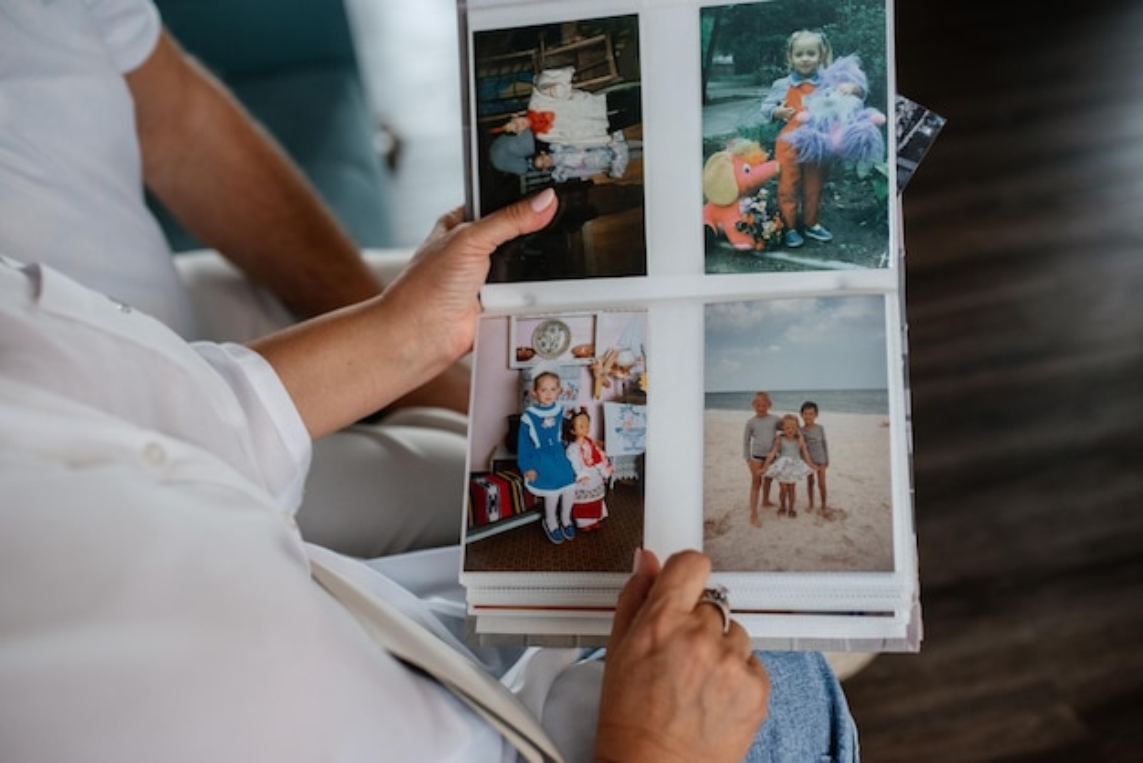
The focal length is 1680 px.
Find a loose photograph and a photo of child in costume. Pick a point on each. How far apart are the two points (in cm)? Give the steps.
Loose photograph: pixel (798, 435), depth ≈ 91.4 cm
Photo of child in costume: pixel (557, 442), depth ≈ 94.3 cm
Difference across the image ≈ 13.2 cm
Depth difference = 94.3 - 91.4 = 2.9 cm
Straight-line distance = sqrt(difference across the image^2 + depth difference^2) = sqrt(13.2^2 + 2.9^2) = 13.5 cm
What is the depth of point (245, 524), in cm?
81.5
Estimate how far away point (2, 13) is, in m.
1.06
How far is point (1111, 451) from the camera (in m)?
1.38
